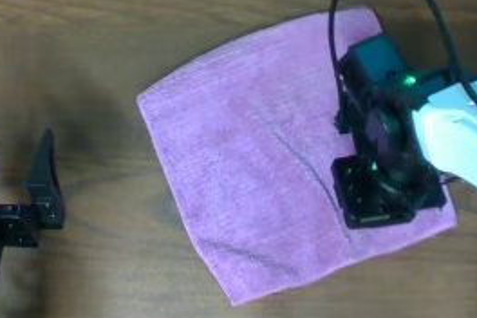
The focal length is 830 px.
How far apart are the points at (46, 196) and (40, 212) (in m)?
0.022
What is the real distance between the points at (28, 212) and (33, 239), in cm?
3.9
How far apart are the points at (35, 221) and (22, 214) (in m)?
0.049
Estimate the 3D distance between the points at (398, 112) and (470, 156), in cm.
8.4
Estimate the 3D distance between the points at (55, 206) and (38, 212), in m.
0.020
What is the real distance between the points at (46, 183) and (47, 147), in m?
0.049
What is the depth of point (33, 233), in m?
0.709
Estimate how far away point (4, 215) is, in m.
0.679
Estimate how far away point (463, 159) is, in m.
0.589
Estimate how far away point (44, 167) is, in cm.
71.1
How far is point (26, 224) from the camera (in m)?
0.691
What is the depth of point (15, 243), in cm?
72.6
